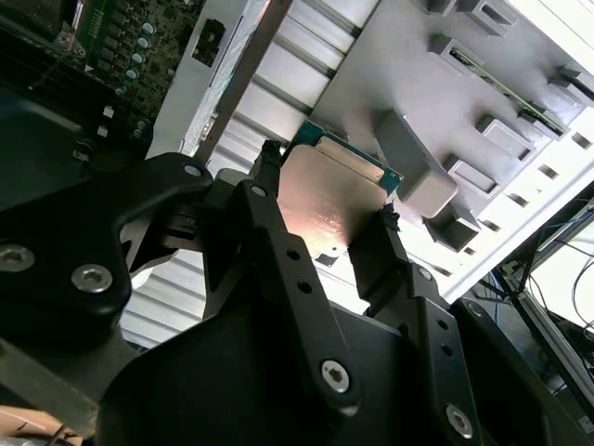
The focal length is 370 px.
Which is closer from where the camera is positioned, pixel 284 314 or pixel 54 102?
pixel 284 314

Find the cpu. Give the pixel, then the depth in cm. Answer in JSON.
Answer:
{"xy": [334, 190], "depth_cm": 14.0}

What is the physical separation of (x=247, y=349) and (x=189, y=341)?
0.011 meters

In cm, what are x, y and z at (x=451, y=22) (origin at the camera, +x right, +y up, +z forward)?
(13.0, 16.6, 30.4)

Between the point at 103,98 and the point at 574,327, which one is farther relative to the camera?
the point at 574,327

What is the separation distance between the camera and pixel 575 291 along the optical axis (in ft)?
4.647

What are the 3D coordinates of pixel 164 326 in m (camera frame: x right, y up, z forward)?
(-0.182, -0.147, 0.512)

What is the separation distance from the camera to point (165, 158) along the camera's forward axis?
0.342ft

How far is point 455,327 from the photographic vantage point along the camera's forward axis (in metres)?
0.094

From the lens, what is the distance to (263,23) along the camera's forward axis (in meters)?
0.298

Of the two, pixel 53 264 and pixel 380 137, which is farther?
pixel 380 137

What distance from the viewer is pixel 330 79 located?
1.106ft

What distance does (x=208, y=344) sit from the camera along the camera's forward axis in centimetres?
6.5

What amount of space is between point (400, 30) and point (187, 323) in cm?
43.7

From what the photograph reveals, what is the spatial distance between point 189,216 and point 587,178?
44.6cm

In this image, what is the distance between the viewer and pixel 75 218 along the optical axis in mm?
72

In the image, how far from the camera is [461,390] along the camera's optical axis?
0.243 ft

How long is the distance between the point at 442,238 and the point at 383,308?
0.304 m
